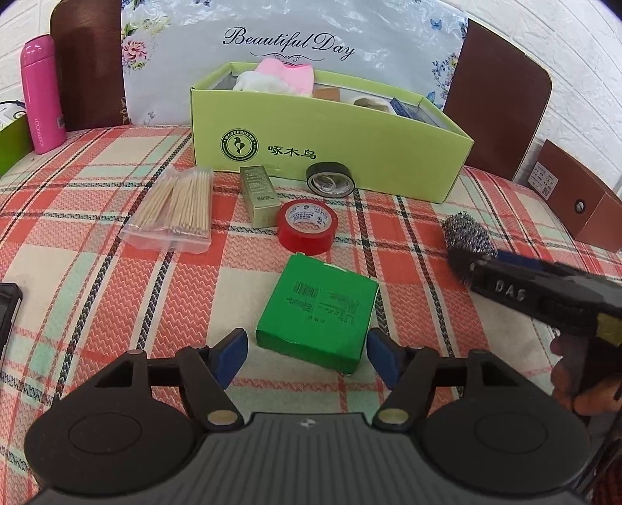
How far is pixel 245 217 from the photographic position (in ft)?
0.780

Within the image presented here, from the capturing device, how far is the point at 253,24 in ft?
0.901

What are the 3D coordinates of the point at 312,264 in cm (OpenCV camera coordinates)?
(0.4, 0.1, 19.0)

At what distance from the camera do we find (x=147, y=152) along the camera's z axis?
0.289 m

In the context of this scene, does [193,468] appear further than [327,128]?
No

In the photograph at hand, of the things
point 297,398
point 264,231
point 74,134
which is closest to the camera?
point 297,398

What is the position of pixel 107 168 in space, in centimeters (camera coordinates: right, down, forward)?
(-22.6, -10.8, 25.8)

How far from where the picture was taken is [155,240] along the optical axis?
0.668 feet

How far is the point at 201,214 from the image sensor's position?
0.717 ft

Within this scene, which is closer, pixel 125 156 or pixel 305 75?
pixel 125 156

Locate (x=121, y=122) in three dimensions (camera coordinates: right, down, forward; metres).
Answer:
(-0.298, -0.227, 0.355)

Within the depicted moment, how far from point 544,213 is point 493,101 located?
0.210 metres

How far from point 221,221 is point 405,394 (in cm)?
20.1

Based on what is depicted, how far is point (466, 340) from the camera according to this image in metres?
0.190

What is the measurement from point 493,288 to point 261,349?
146 millimetres

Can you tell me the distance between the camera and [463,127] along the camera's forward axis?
384 millimetres

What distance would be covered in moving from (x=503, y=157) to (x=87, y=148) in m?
0.676

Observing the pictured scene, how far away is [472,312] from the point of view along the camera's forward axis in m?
0.209

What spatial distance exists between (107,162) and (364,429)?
1.185 feet

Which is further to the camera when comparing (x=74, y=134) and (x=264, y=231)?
(x=74, y=134)

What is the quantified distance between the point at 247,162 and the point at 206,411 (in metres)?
0.249

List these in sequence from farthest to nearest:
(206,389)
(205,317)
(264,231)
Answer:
(264,231), (205,317), (206,389)

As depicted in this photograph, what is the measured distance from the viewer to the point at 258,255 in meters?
0.213
